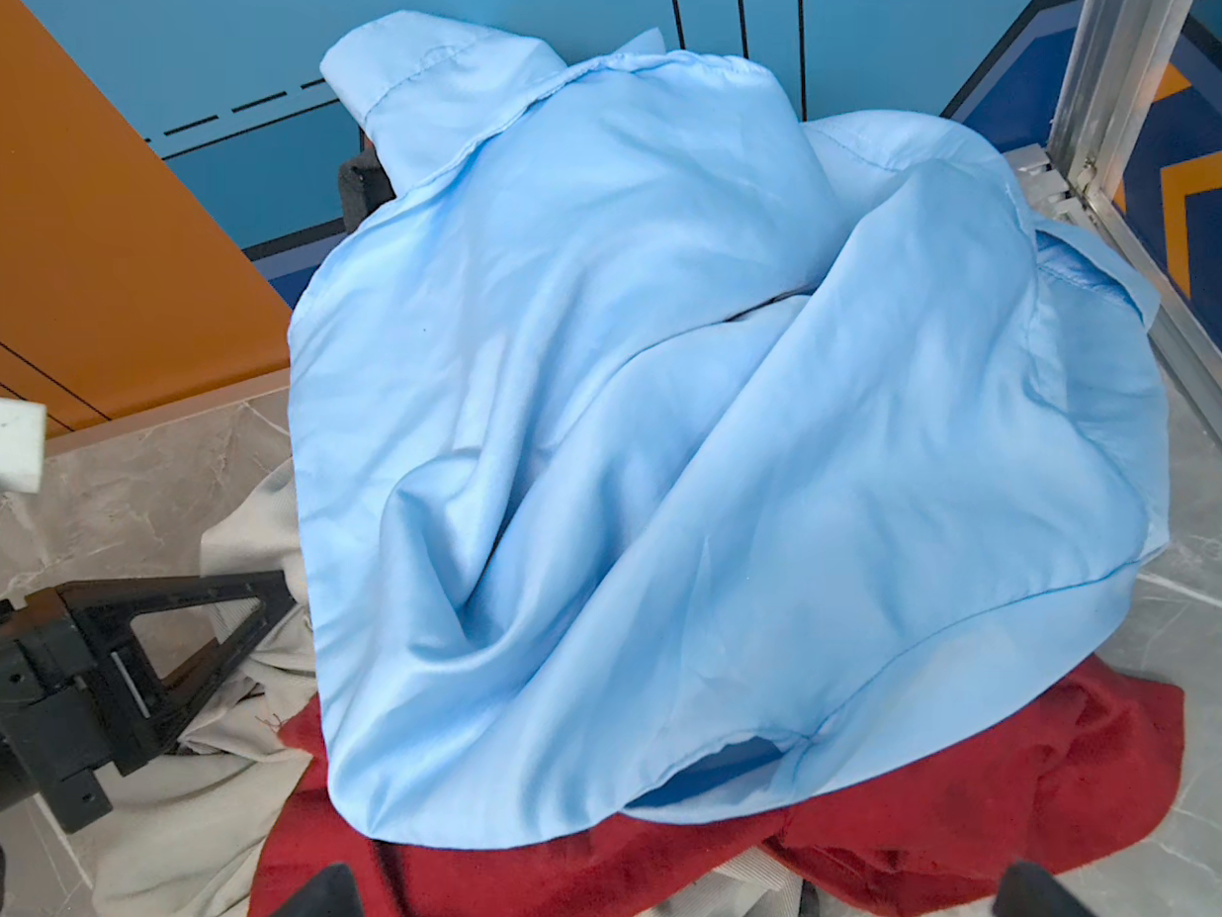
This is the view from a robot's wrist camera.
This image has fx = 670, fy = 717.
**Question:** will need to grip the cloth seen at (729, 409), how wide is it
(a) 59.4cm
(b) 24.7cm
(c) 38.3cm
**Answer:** c

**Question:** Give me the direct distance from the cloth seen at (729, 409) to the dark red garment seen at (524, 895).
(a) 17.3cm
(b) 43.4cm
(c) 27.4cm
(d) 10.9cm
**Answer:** a

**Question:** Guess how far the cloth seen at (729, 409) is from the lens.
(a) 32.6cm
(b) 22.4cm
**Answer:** b

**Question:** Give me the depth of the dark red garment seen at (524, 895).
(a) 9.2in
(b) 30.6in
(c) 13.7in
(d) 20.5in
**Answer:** a

